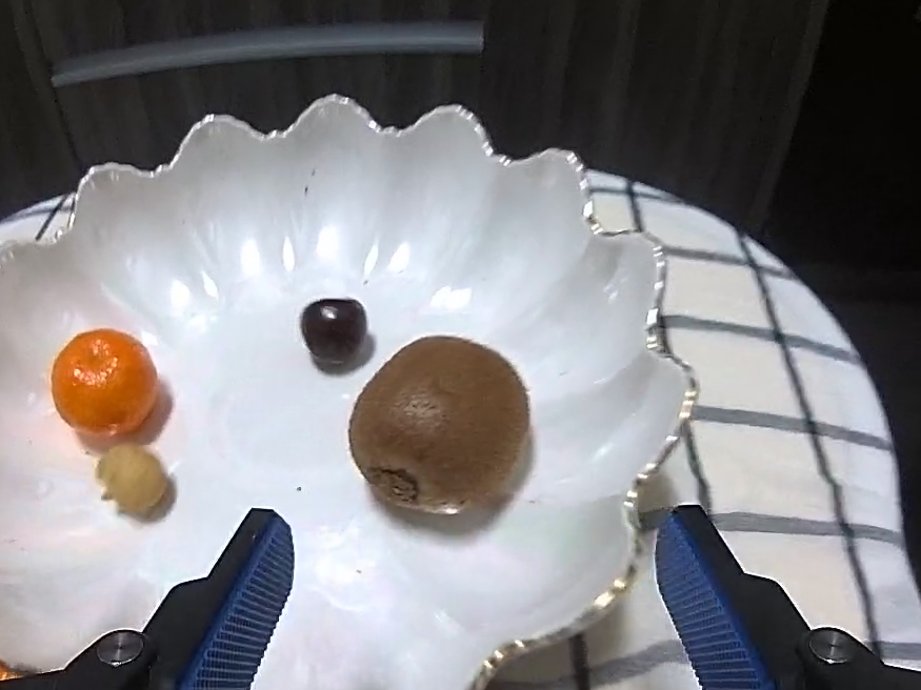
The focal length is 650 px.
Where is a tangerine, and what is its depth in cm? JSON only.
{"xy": [103, 381], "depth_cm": 22.6}
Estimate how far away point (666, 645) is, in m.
0.20
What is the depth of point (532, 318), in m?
0.28
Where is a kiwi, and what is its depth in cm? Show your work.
Location: (440, 423)
Opposite edges: (348, 425), (531, 425)
Size in pixels = 531 - 348 = 183 px
Real size ≈ 6.0 cm
Depth = focal length × real size / size in pixels = 650 × 6.0 / 183 = 21.3 cm
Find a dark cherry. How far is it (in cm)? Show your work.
Location: (333, 328)
Opposite edges: (331, 297), (338, 371)
Size in pixels = √((338 - 331)² + (371 - 297)²) = 74 px
Real size ≈ 3.1 cm
Depth = focal length × real size / size in pixels = 650 × 3.1 / 74 = 27.2 cm
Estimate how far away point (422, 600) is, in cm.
20.6
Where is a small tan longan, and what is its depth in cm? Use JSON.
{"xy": [133, 479], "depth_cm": 21.4}
